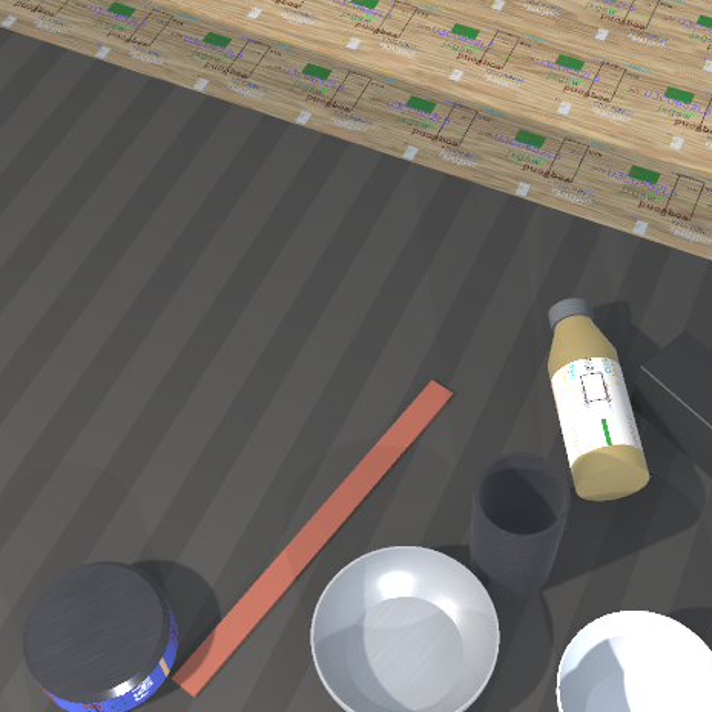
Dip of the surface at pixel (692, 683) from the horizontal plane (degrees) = 60
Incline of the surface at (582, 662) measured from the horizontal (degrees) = 62
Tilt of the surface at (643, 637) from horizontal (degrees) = 65
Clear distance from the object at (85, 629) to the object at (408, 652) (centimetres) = 8.2
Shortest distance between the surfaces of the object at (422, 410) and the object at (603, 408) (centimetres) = 6.6
